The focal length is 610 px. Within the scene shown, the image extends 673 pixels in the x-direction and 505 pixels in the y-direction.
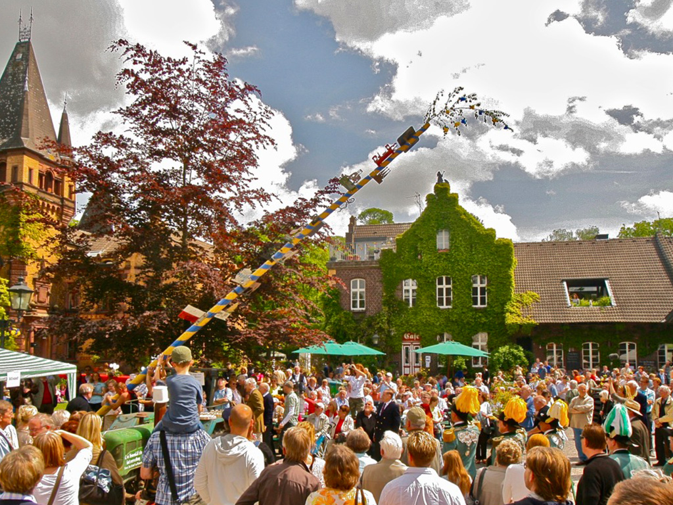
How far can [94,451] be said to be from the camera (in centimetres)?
542

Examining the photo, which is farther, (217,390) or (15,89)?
(15,89)

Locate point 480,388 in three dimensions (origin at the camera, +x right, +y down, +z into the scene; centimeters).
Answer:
(322, 304, 1363)

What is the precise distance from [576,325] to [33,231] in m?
31.8

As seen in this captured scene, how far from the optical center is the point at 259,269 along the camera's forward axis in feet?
38.1

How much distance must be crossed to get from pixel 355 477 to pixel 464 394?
4.78 m

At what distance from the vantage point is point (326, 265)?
3950 cm

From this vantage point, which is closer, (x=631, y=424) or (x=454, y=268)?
(x=631, y=424)

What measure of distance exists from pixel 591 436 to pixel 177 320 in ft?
35.4

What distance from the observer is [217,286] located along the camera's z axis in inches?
543

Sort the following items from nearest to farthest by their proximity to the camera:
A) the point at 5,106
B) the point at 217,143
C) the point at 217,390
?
the point at 217,390
the point at 217,143
the point at 5,106

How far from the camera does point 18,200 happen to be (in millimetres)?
15164

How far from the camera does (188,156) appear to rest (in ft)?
50.0

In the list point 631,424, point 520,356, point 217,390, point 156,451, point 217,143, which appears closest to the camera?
point 156,451

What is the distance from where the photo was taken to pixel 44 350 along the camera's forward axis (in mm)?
41594

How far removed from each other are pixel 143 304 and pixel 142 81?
559 cm

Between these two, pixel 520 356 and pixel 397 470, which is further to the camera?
pixel 520 356

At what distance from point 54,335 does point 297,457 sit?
12.1 m

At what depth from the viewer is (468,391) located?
868 cm

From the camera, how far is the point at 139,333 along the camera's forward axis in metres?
14.0

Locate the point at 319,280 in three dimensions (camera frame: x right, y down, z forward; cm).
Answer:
(-44, 73, 1597)

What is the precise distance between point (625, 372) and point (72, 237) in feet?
58.1

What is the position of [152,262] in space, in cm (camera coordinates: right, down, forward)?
(-441, 24, 1461)
